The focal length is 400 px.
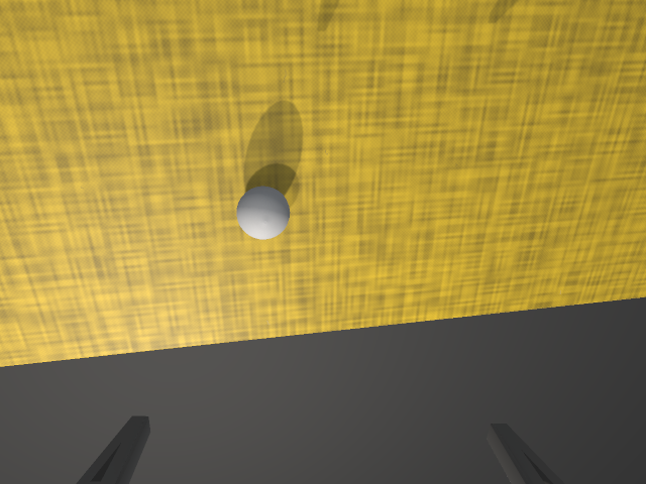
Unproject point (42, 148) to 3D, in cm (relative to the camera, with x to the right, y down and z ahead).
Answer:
(-19.6, -6.5, 26.8)

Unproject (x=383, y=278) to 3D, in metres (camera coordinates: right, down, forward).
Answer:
(0.053, 0.033, 0.370)

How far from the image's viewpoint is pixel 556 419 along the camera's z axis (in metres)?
1.933

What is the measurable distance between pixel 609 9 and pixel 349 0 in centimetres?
19.7

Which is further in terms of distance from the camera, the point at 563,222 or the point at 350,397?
the point at 350,397

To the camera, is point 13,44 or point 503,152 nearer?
point 13,44

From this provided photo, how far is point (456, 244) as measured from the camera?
1.220ft

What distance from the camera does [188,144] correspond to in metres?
0.288

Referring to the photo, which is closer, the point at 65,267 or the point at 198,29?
the point at 198,29

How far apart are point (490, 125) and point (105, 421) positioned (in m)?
1.624

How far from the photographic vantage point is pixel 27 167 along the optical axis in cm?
27.0

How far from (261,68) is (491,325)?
5.137ft

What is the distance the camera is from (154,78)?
0.873 feet

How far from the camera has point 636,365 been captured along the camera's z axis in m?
1.884

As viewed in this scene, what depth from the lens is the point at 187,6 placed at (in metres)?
0.254

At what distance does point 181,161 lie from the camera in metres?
0.291

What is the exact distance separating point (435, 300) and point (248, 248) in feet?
0.610
